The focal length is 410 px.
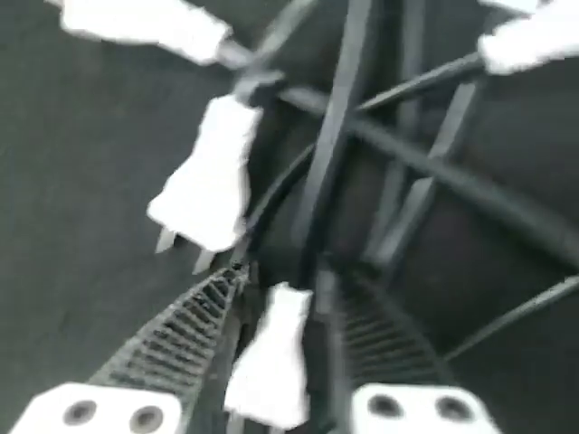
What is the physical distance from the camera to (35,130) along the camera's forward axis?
120 millimetres

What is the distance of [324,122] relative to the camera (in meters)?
0.10

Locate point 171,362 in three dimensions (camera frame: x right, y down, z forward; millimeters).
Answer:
(-24, 32, 87)

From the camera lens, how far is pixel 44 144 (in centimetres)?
12.0

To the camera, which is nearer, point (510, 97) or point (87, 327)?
point (510, 97)

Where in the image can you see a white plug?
(270, 365)

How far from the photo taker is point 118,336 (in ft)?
0.43

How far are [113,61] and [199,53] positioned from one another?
25 mm

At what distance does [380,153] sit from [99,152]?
7.9cm

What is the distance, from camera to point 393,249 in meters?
0.11

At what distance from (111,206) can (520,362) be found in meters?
0.12

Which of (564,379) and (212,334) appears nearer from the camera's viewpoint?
(212,334)

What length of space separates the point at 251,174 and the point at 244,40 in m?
0.04

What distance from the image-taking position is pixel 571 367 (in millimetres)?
114

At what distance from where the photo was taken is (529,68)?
9.9cm

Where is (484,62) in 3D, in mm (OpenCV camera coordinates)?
(48, -36, 99)

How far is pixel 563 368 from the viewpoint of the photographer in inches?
4.51
